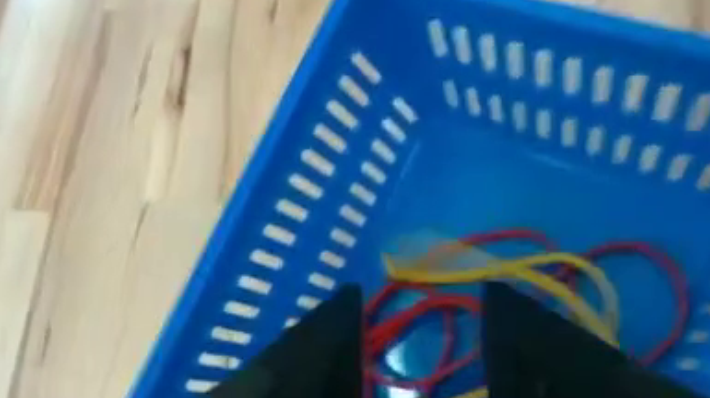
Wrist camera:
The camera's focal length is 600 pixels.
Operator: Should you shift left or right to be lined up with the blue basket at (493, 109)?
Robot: right
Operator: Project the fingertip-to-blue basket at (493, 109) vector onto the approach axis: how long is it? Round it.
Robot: 7 centimetres
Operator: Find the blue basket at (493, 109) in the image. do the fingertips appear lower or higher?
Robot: lower
